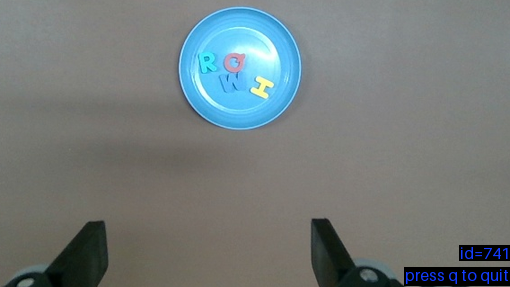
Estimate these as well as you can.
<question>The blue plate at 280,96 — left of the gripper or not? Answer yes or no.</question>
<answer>No</answer>
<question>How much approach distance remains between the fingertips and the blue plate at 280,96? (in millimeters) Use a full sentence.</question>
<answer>The approach depth from the fingertips to the blue plate at 280,96 is about 415 mm.</answer>
